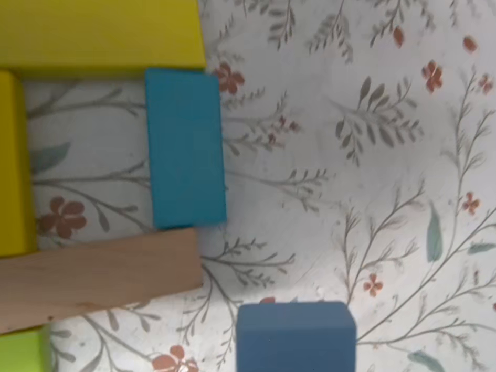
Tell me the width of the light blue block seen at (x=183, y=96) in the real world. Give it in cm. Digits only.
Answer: 2.9
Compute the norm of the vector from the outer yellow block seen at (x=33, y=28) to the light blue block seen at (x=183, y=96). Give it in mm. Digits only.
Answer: 54
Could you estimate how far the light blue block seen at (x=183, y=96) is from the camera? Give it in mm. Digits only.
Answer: 145
